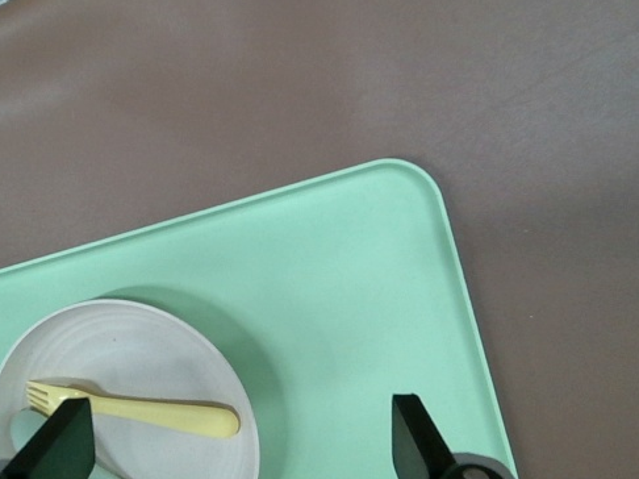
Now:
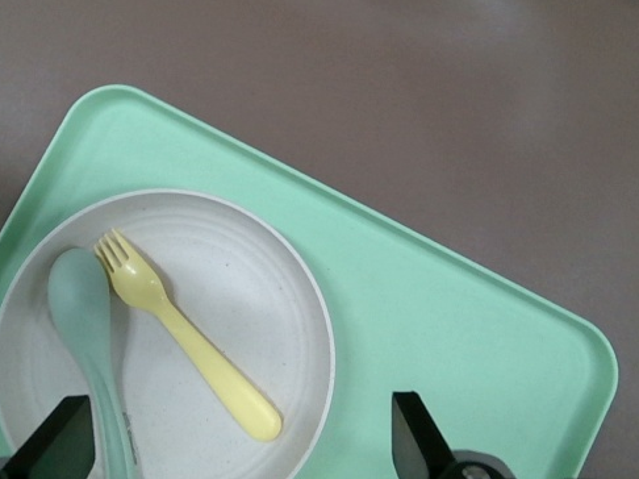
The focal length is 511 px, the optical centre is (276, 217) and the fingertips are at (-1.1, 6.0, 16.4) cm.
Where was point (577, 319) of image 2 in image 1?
[374, 163]
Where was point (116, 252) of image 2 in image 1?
[39, 395]
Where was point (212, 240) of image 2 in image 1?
[90, 332]
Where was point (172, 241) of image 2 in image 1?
[70, 354]
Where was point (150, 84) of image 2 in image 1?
out of view
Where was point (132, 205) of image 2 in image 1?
[21, 358]
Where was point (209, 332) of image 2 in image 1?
[141, 393]
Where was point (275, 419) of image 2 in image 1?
[225, 414]
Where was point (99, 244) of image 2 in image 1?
[28, 397]
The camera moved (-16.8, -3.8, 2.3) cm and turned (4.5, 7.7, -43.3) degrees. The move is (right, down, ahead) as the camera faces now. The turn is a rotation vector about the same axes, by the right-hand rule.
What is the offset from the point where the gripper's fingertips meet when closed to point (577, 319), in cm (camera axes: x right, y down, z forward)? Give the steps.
Same point in image 1: (374, 163)
Lens distortion: small
Corrected for the turn = (374, 163) rotated by (-4.5, -7.7, 43.3) degrees = (306, 256)
Shift in x = 306 − 577 = -271 px
Pixels from centre = 306 − 276 = 30 px
Depth = (focal length × move right − pixels from centre × move ahead) ÷ shift = (511 × (-16.8) − 30 × 2.3) ÷ (-271) = (-8584.8 − 69) ÷ (-271) = -8653.8 ÷ (-271) = 31.9 cm
Right of the camera ≈ 19.0 cm
Down from the camera ≈ 6.4 cm
From the fingertips = (right, down, depth) − fingertips = (19.0, 6.4, 31.9) − (-1.1, 6.0, 16.4) = (20.1, 0.4, 15.5) cm
If I closed now, would that point be between the fingertips? no
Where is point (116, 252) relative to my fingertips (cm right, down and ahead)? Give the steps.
Same point in image 1: (39, 395)
Lens distortion: small
Corrected for the turn = (39, 395) rotated by (-4.5, -7.7, 43.3) degrees = (-131, 192)
Shift in x = -131 − 116 = -247 px
Pixels from centre = -131 − 276 = -407 px
Depth = (focal length × move right − pixels from centre × move ahead) ÷ shift = (511 × (-16.8) − (-407) × 2.3) ÷ (-247) = (-8584.8 − (-936.1)) ÷ (-247) = -7648.7 ÷ (-247) = 31.0 cm
Right of the camera = (x − centre x) × depth ÷ focal length = (116 − 276) × 31.0 ÷ 511 = -9.7 cm
Down from the camera = (y − centre y) × depth ÷ focal length = (252 − 217) × 31.0 ÷ 511 = 2.1 cm
From the fingertips = (right, down, depth) − fingertips = (-9.7, 2.1, 31.0) − (-1.1, 6.0, 16.4) = (-8.6, -3.9, 14.6) cm
If I closed now, would that point be between the fingertips? no
